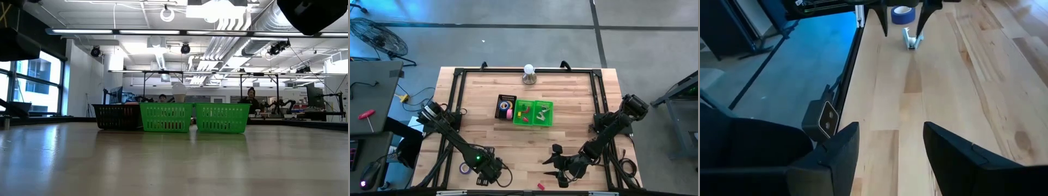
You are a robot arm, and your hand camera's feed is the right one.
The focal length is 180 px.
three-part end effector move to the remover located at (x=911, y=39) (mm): right: 60; up: 40; forward: 295
